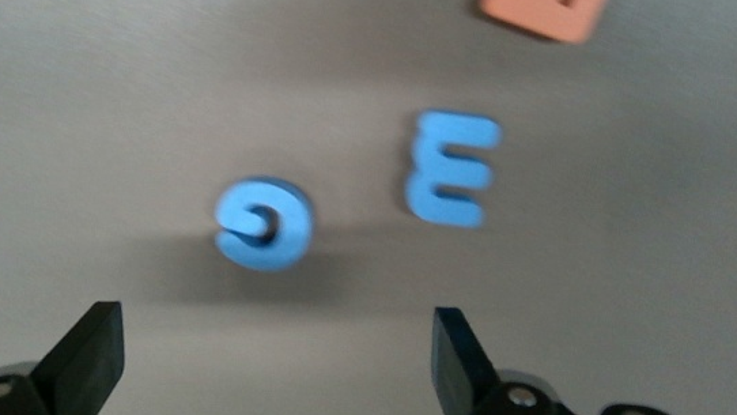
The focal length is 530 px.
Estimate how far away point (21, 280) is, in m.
0.197
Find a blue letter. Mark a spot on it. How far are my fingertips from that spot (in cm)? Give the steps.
Where the fingertips would meet: at (278, 331), depth ≈ 16.4 cm
Blue letter: at (263, 214), depth ≈ 18.2 cm
Forward = object depth − fingertip depth = 18.2 − 16.4 = 1.8 cm
Right of the fingertips ≈ -0.6 cm
Down from the fingertips ≈ -3.4 cm
Distance = √(forward² + right² + down²) = √(1.8² + (-0.6)² + (-3.4)²) = 3.9 cm
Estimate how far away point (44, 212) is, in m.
0.190
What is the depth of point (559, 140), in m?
0.174
